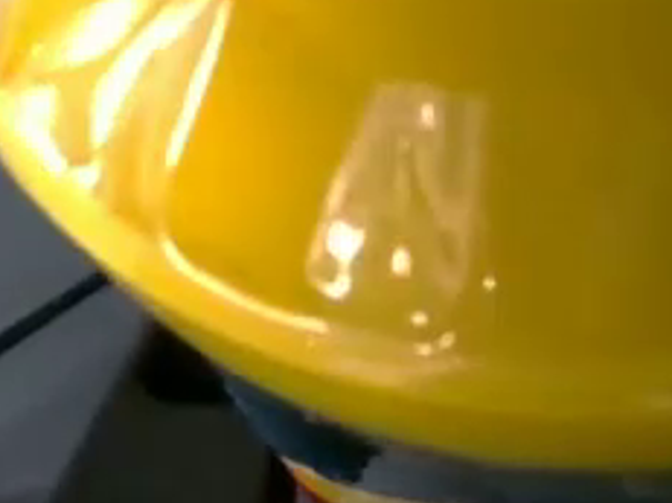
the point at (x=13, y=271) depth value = 286 millimeters
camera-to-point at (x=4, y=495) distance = 256 millimeters
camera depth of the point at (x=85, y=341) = 274 millimeters
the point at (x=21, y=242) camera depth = 290 millimeters
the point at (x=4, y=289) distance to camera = 284 millimeters
